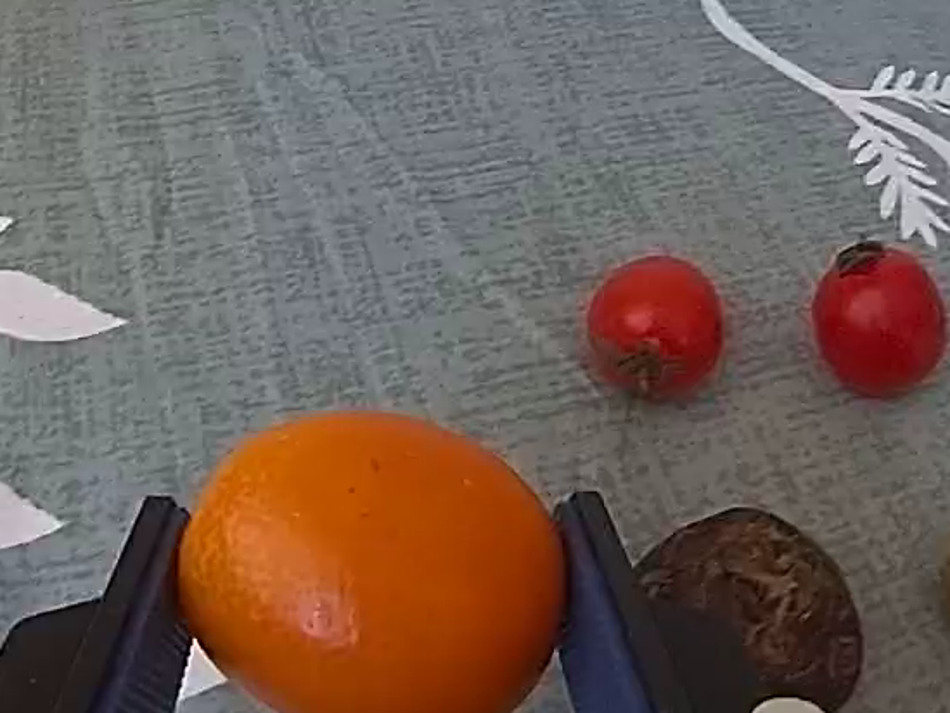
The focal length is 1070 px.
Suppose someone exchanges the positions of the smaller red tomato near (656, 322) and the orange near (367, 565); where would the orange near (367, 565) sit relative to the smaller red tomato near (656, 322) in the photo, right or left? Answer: Right.
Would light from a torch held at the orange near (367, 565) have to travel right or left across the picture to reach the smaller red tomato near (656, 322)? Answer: Right.
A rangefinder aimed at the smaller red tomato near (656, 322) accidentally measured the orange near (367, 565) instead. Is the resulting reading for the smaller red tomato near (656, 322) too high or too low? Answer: Too low.
